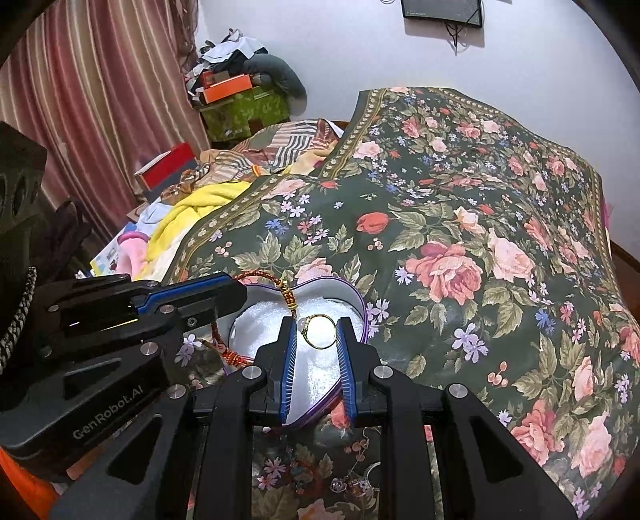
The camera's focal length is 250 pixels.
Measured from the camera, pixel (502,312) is 0.13 m away.
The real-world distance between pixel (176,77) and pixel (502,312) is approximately 1.93 m.
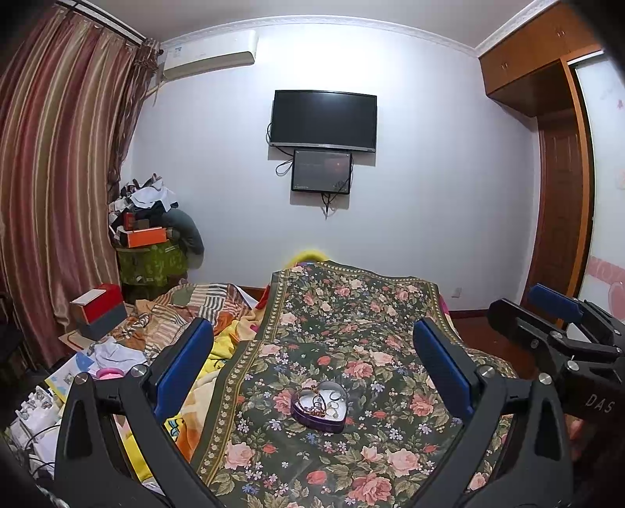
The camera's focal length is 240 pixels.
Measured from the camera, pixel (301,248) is 1.75 m away.
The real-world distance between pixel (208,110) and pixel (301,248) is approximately 1.34 m.
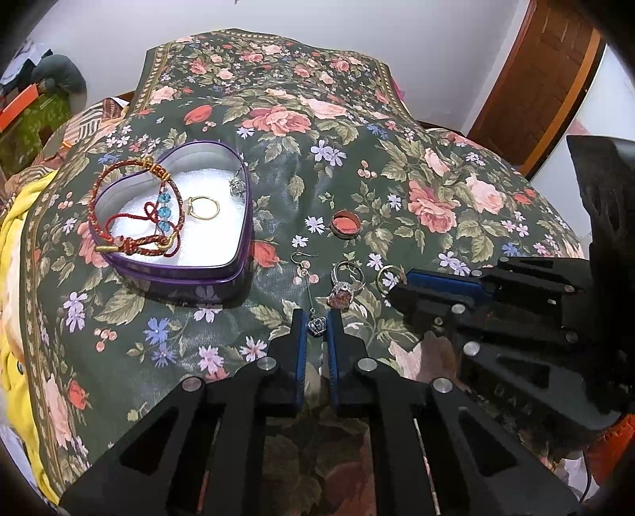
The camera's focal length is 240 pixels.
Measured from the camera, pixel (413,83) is 1.37 m away.
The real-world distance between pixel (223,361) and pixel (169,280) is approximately 0.04 m.
